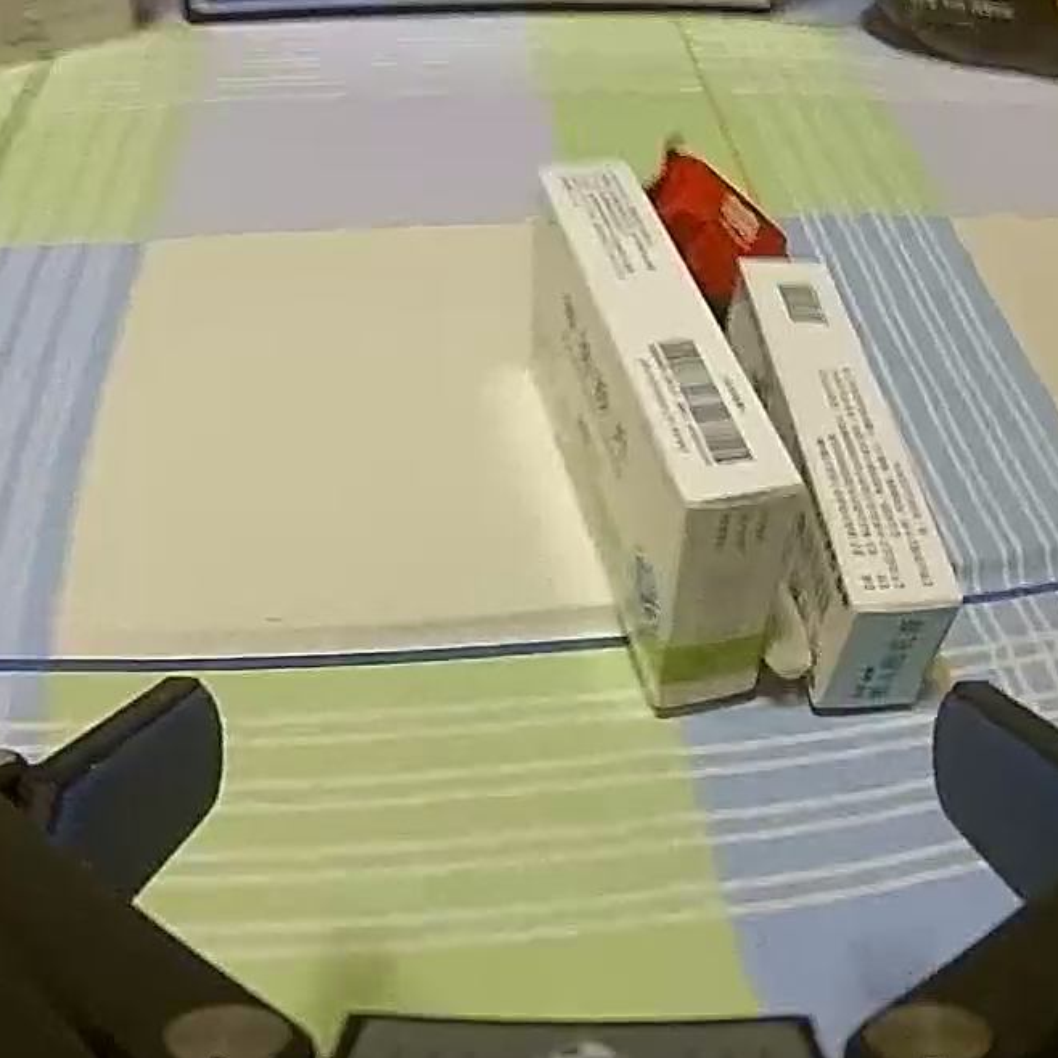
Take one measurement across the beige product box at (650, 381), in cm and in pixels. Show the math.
True size ≈ 13.0 cm
Endpoints: (575, 166), (755, 680)
Size in the image = √((755 − 575)² + (680 − 166)²) = 545 px
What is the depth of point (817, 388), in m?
0.292
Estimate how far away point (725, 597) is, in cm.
24.0
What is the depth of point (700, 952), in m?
0.220
